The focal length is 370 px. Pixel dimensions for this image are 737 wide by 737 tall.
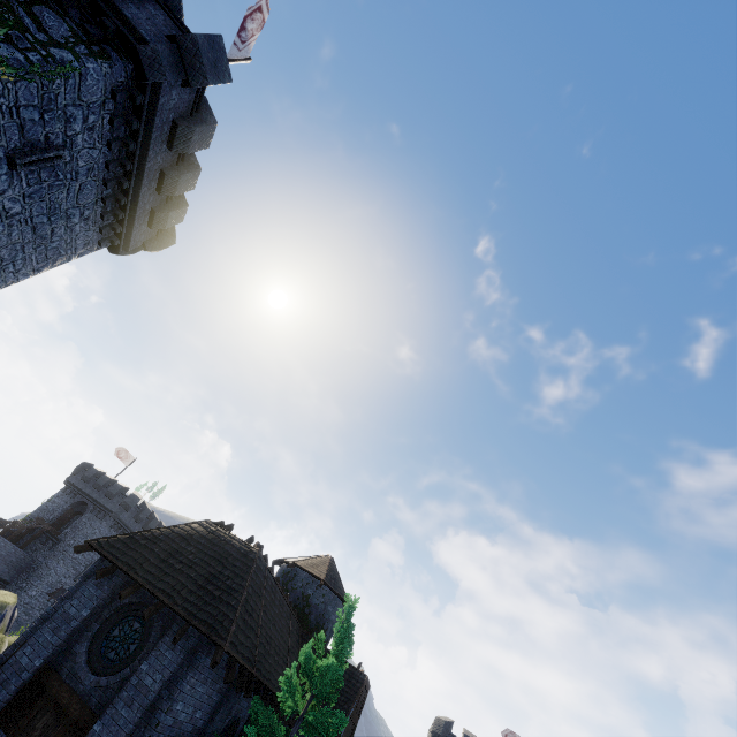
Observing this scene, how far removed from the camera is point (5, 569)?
124 feet

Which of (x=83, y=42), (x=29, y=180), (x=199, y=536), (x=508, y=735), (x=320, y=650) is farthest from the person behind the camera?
(x=508, y=735)

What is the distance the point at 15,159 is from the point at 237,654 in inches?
665

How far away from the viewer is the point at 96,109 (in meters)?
11.8

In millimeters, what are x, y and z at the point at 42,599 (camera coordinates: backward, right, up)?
(-39000, -34552, -24436)

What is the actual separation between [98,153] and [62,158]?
1479 millimetres

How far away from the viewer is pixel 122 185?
1506cm

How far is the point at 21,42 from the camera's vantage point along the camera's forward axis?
31.5 feet

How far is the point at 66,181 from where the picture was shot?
1322 centimetres

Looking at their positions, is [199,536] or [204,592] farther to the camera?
[199,536]

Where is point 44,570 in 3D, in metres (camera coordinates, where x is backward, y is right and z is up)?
(-39.50, -34.75, -21.66)

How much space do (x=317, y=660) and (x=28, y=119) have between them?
19.5 meters

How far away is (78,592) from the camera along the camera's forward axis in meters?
12.8

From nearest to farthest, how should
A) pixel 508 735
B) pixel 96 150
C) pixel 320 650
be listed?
pixel 96 150 → pixel 320 650 → pixel 508 735

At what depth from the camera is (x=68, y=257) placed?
16844 mm

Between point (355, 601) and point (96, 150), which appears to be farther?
point (355, 601)

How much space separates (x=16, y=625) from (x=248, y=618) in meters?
42.9

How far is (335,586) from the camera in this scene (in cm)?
2477

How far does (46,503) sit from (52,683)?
46436 mm

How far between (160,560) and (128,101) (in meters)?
16.2

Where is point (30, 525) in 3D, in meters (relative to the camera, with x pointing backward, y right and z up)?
(-43.50, -39.90, -18.56)

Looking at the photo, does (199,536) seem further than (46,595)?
No

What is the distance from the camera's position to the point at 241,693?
1376cm
